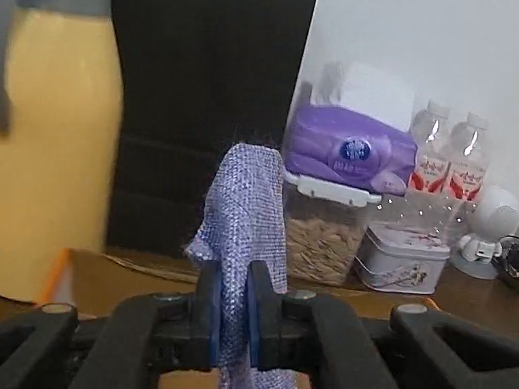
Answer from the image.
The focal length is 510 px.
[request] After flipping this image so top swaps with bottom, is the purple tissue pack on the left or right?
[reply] right
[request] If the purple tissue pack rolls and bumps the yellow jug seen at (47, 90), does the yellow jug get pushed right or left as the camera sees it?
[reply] left
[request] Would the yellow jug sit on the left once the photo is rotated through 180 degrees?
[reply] no
